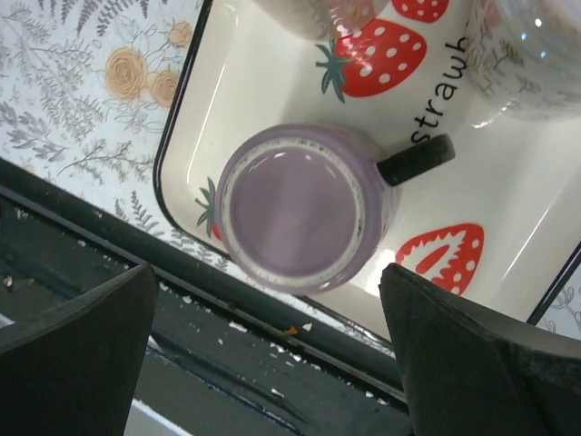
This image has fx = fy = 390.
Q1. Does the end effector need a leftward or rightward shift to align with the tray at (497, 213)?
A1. right

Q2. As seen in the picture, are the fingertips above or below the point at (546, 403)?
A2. above

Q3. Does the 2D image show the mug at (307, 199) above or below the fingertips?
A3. above

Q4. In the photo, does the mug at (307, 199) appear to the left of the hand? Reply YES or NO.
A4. NO

